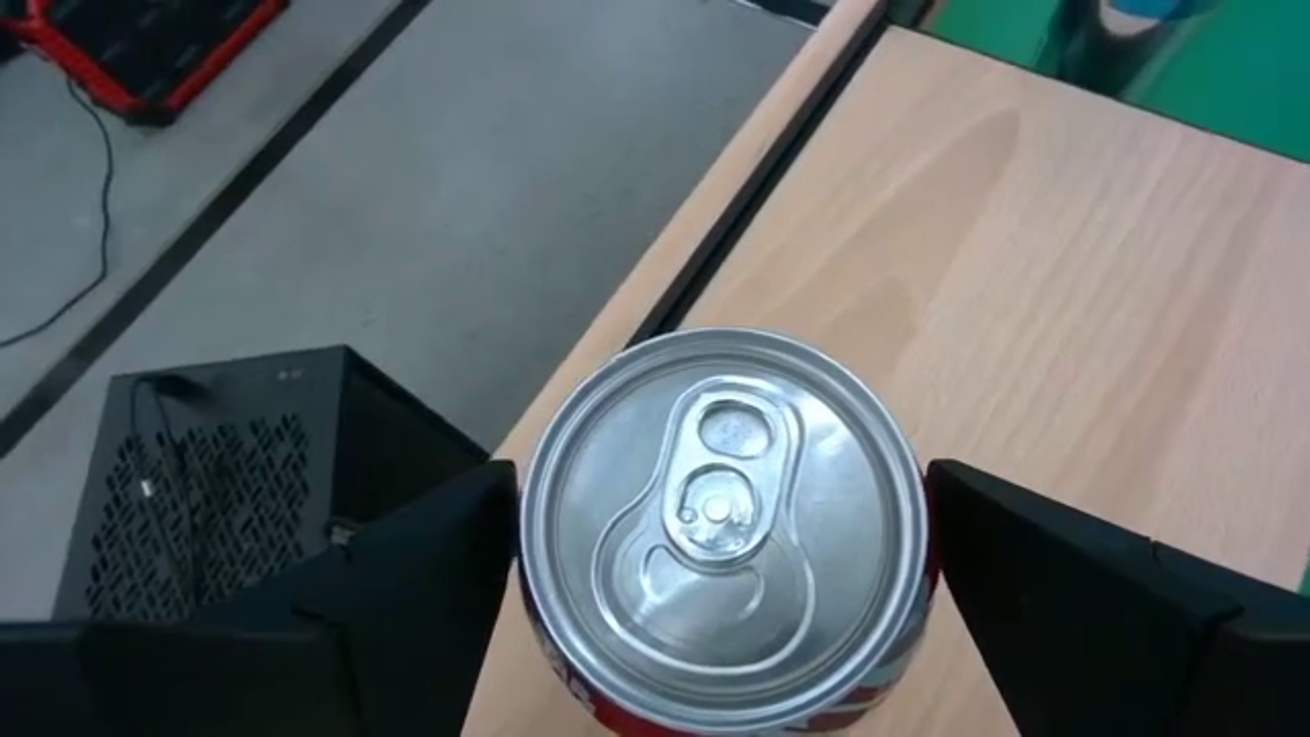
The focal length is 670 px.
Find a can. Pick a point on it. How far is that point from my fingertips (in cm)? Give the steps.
Where the fingertips would meet: pixel (722, 491), depth ~ 11.0 cm
Can: pixel (725, 576), depth ~ 8.1 cm
Forward = object depth - fingertip depth = 8.1 - 11.0 = -2.9 cm
Right of the fingertips ~ -0.2 cm
Down from the fingertips ~ 0.5 cm
Distance = sqrt(forward**2 + right**2 + down**2) = sqrt((-2.9)**2 + (-0.2)**2 + 0.5**2) = 2.9 cm
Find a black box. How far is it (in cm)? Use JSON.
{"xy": [260, 451], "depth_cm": 59.2}
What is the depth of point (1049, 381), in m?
0.214
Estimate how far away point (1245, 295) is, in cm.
21.8
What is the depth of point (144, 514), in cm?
57.2
